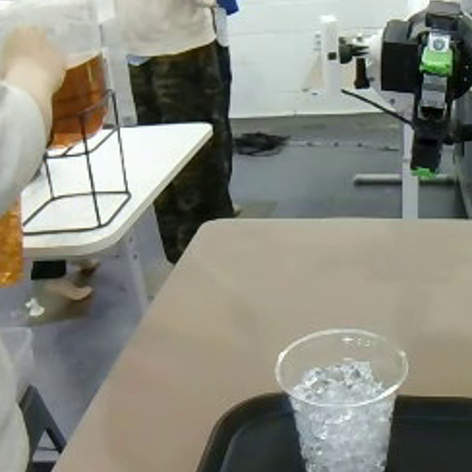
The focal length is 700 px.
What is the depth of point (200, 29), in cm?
215.2
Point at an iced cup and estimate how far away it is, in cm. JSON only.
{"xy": [341, 414], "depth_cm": 45.9}
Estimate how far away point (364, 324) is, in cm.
72.7
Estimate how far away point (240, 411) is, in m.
0.587
